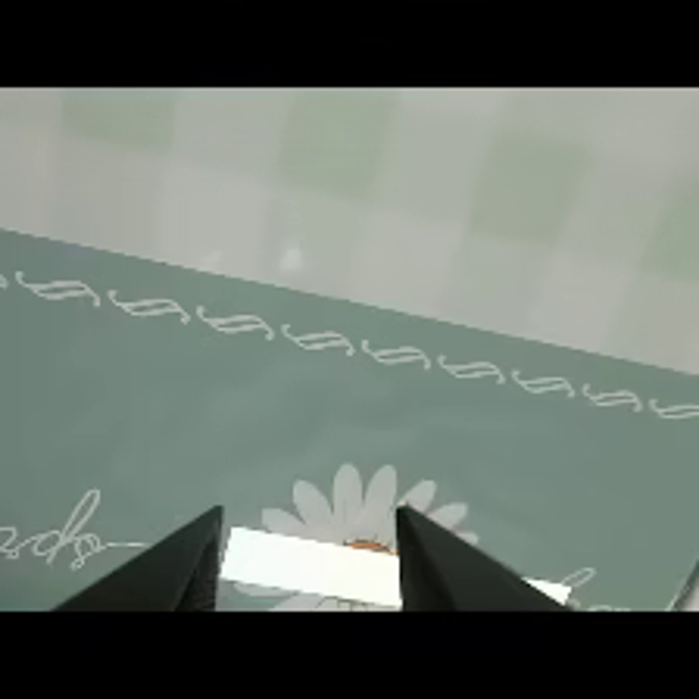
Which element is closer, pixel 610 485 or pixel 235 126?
pixel 235 126

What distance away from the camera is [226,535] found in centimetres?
34.0

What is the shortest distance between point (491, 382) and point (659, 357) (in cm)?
7.8

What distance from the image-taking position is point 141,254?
282mm

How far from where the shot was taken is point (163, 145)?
26.5 centimetres

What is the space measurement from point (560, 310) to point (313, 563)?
16.6 cm

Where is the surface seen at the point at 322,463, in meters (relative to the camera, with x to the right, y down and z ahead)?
(0.009, 0.034, 0.330)

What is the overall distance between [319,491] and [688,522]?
191 millimetres

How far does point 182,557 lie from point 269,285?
0.157 metres

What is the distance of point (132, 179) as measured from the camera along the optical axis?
0.269 meters

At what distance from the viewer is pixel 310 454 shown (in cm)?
32.7

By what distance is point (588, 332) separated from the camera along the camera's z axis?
316mm

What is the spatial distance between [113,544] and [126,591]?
8.04 inches

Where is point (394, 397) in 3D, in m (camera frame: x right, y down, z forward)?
(0.041, 0.004, 0.320)

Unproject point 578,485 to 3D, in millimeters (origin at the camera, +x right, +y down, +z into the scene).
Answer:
(135, 47, 350)

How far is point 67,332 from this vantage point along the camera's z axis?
0.955 feet

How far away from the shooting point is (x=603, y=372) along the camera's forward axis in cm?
32.6

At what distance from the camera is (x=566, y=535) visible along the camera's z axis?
0.362 m

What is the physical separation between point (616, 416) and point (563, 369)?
1.53 inches
